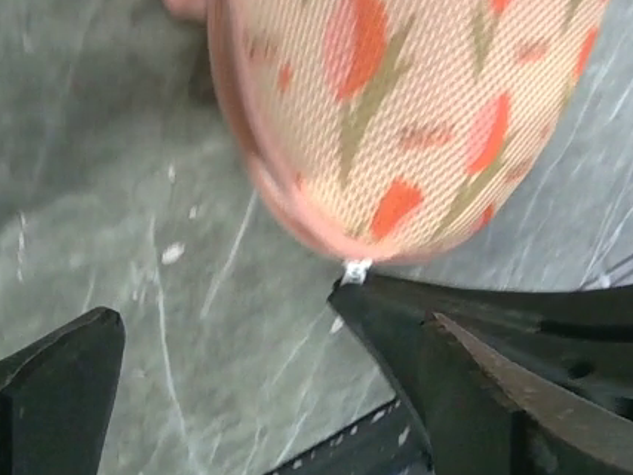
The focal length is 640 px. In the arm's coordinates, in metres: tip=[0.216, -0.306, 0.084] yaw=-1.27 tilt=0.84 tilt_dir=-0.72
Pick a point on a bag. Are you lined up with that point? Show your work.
Bag: at (398, 3)
Spot straight below the gripper: (115, 222)
Offset right in the image ~ 0.066 m
Offset up in the image ~ 0.062 m
Image right, in the arm's axes = (cos(yaw), sin(yaw)) = (cos(-1.27), sin(-1.27)) = (0.296, -0.955)
Image up, in the arm's axes = (-sin(yaw), cos(yaw)) = (0.955, 0.296)
Move = offset right * image right + offset up * image up = 0.066 * (0.296, -0.955) + 0.062 * (0.955, 0.296) = (0.079, -0.045) m
Target = tip + move = (0.216, -0.306) + (0.079, -0.045) = (0.295, -0.351) m
Length of the move = sqrt(0.079**2 + (-0.045)**2) = 0.091 m
Lined up (within 0.02 m)? 0.091 >= 0.02, so no
